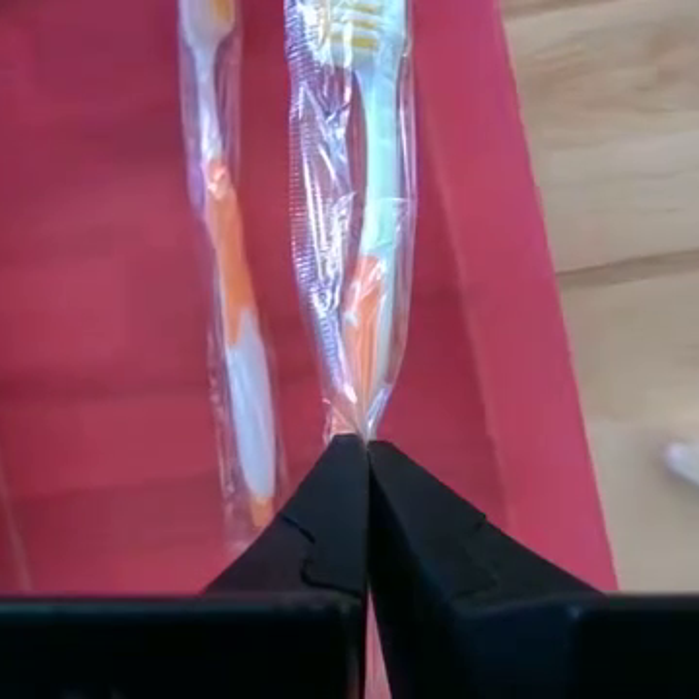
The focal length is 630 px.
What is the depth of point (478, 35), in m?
0.198
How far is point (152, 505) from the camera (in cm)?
21.2
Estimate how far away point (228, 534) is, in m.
0.210
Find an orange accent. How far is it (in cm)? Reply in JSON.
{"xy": [224, 216], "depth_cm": 20.2}
